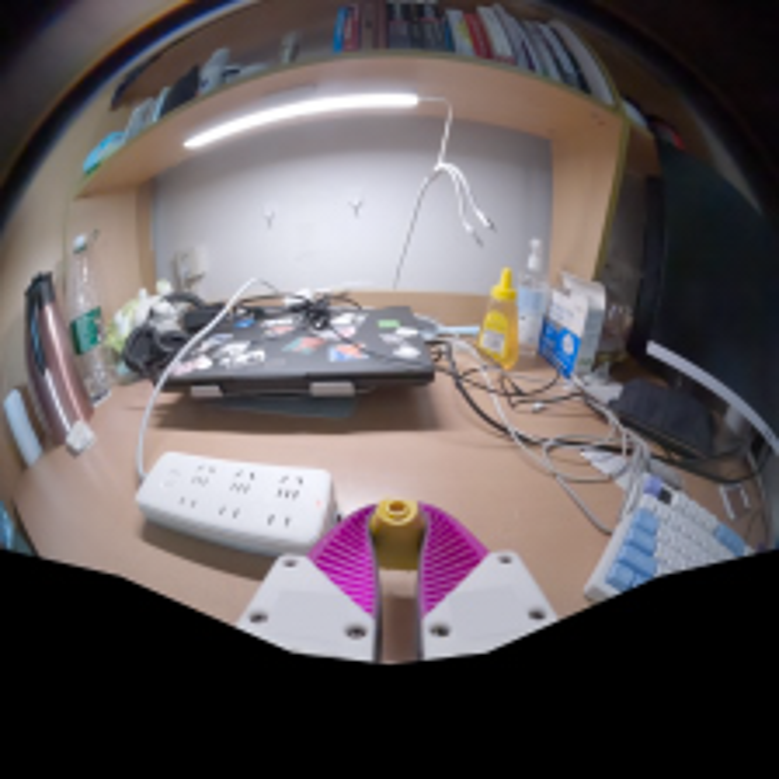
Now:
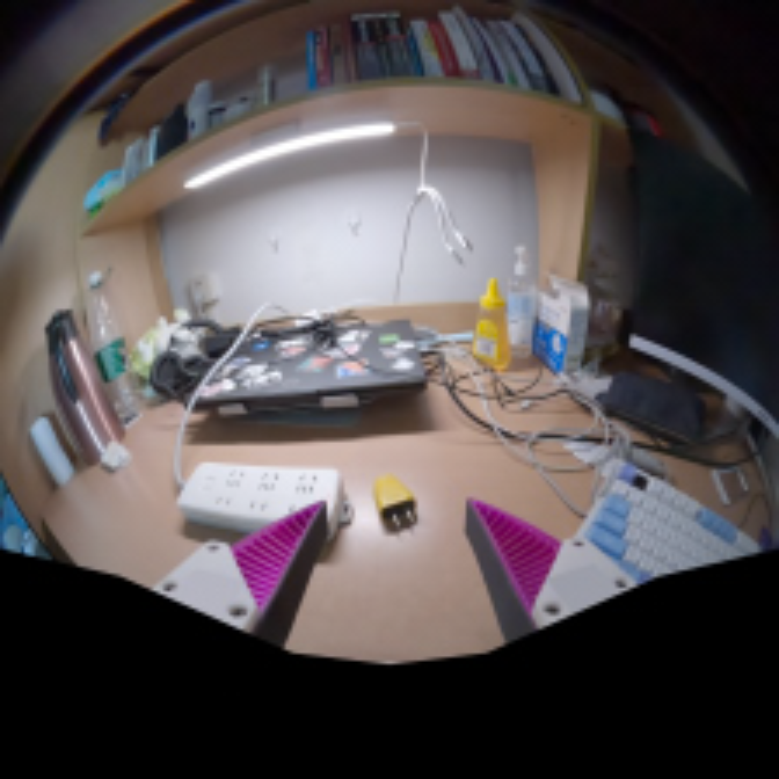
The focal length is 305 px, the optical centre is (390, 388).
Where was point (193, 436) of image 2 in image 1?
[160, 419]
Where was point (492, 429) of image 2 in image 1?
[507, 431]
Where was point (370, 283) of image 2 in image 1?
[367, 267]
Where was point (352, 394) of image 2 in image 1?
[347, 381]
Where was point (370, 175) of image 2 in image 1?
[378, 155]
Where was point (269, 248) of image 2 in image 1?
[263, 223]
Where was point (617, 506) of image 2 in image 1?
[646, 522]
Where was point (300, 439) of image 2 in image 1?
[283, 431]
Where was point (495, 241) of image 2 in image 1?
[502, 236]
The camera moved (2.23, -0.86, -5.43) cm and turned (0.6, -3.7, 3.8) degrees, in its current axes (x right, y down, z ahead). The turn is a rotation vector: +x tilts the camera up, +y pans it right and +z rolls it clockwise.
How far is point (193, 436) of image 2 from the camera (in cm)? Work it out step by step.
Match in image 1: (160, 419)
Lens distortion: too large to triangulate
Depth ≈ 39.6 cm
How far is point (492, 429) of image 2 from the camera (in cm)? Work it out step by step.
Match in image 1: (507, 431)
Lens distortion: small
Without the rotation = (507, 431) rotated by (-0.6, 3.7, -3.8) degrees = (533, 427)
Parallax in x = 533 - 492 = 41 px
Pixels from centre = 533 - 390 = 143 px
Depth = (focal length * move right - pixels from centre * move ahead) / parallax = (305 * 2.23 - 143 * (-5.43)) / 41 = (680.15 - (-776.49)) / 41 = 1456.64 / 41 = 35.5 cm
